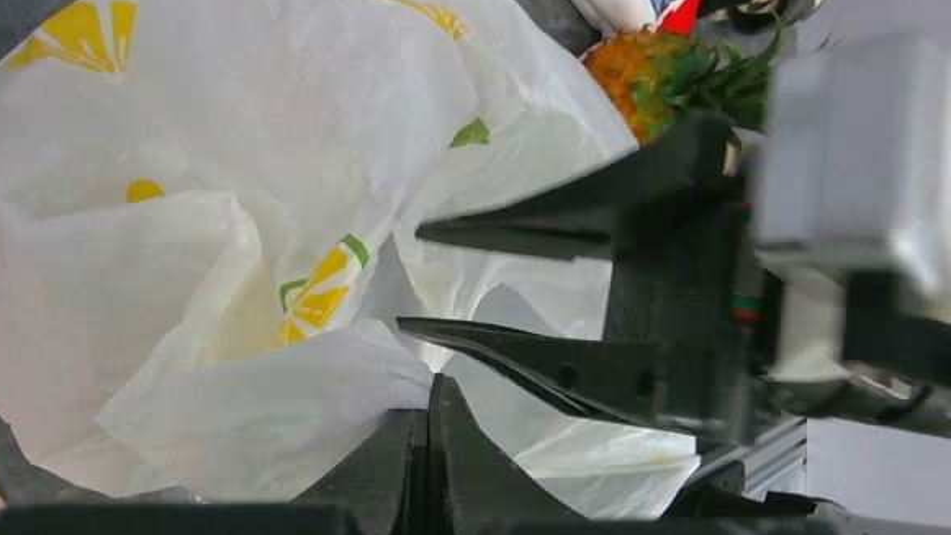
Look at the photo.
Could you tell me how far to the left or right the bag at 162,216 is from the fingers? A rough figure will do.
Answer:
Close to 8 centimetres left.
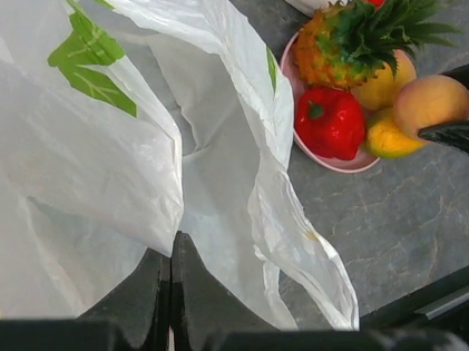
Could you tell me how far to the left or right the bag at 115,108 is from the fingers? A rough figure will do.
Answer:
Close to 2 centimetres left.
